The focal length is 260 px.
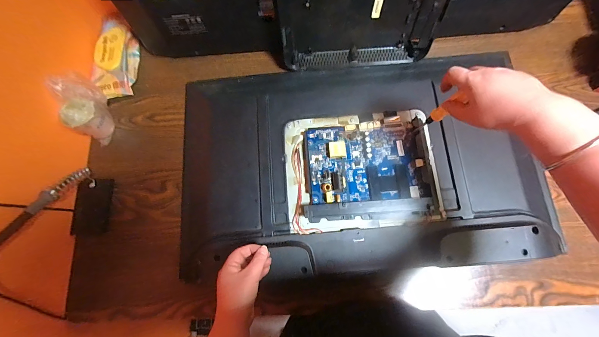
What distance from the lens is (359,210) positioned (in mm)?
443

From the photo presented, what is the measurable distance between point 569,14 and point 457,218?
1.723 ft

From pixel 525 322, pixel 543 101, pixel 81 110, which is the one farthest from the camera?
pixel 525 322

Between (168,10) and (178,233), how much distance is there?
1.343 ft

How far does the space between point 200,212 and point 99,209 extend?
182mm

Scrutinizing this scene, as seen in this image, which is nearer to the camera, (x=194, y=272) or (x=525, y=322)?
(x=194, y=272)

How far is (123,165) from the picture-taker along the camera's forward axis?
499 mm

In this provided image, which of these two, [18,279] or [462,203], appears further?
[462,203]

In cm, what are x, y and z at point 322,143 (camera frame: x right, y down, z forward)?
(4.2, -4.6, 48.1)

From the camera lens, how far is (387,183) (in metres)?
0.47

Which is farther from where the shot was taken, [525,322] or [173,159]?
[525,322]

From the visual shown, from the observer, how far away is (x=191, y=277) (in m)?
0.44

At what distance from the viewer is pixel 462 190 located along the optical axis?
47.0cm

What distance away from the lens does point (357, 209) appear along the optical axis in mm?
443

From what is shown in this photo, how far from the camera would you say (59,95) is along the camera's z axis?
440 mm

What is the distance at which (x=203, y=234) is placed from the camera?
46.2 cm

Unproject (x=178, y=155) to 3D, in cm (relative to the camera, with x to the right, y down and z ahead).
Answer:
(-24.4, -2.6, 51.8)

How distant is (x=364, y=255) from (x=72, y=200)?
0.52 metres

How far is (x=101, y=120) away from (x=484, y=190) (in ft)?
2.38

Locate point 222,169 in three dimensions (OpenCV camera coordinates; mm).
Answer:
(-147, 2, 491)

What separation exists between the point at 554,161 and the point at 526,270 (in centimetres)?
33.5

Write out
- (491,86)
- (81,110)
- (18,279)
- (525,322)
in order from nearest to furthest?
(491,86) → (18,279) → (81,110) → (525,322)

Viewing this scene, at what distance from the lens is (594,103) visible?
0.50m
